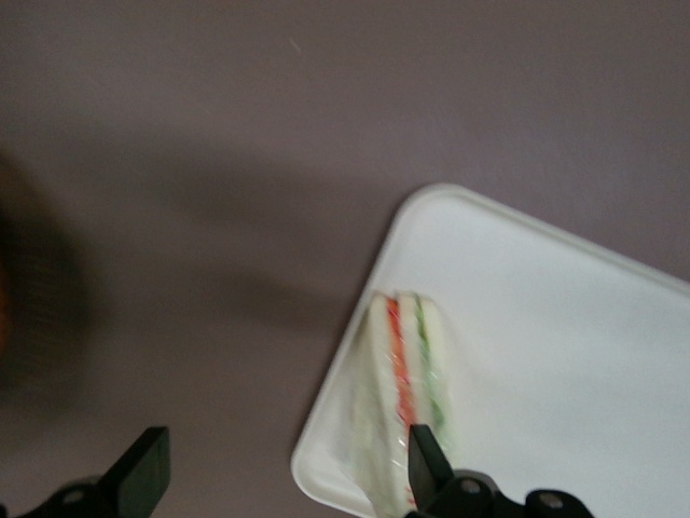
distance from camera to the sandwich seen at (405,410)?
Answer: Approximately 27.9 centimetres.
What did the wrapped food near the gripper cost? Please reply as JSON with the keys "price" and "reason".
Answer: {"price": null, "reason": "The photo doesn't show what it cost, so I can't tell."}
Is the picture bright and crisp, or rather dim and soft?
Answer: Rather dim and soft
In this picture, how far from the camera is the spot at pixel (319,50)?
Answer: Close to 27.3 centimetres.
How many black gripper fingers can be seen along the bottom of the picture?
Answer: Two fingers
